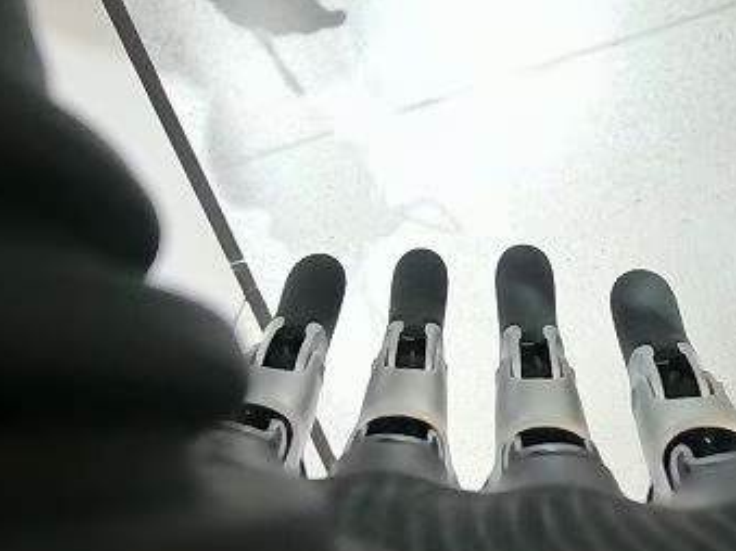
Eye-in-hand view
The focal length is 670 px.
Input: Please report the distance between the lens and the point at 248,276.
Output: 0.639 meters.
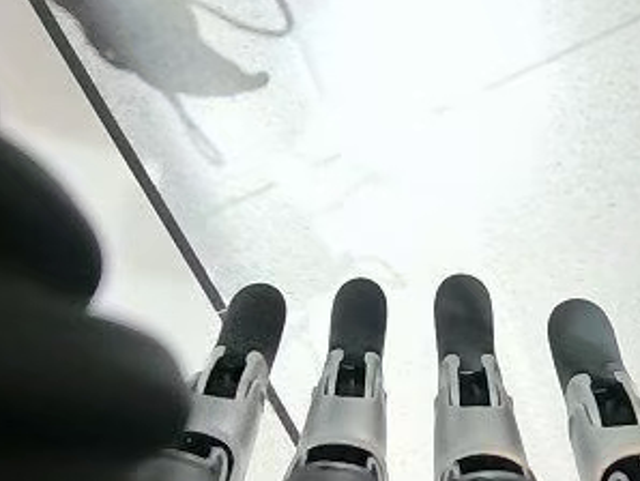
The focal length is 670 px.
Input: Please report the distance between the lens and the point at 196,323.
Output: 0.518 meters.
